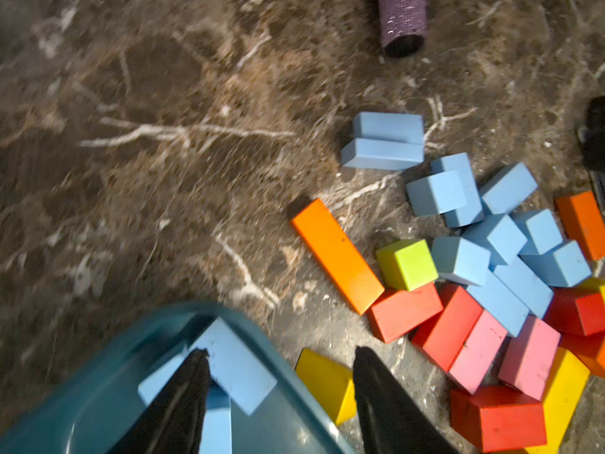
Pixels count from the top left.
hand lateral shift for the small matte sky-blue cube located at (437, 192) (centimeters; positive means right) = +13.2
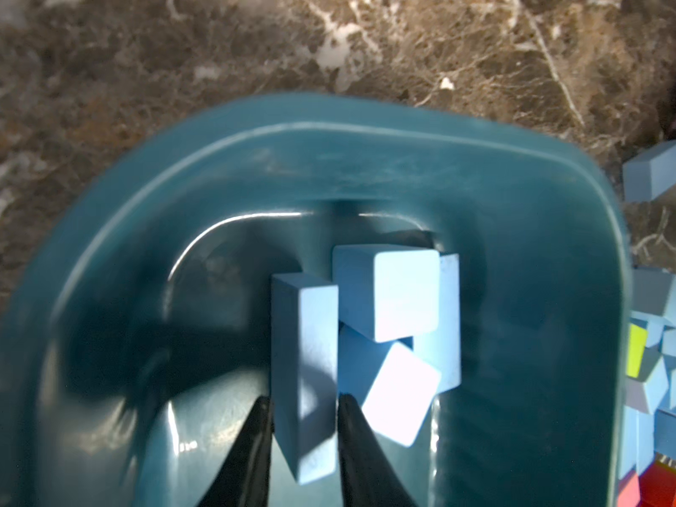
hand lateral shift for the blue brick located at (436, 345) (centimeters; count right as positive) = +6.1
